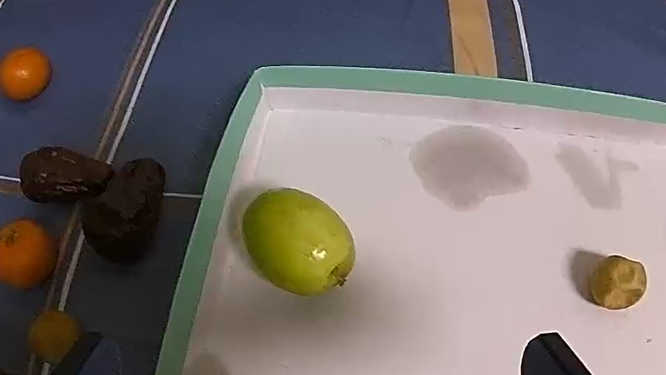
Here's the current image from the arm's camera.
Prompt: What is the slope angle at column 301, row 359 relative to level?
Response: 0 degrees

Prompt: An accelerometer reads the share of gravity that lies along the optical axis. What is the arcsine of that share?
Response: 58 degrees

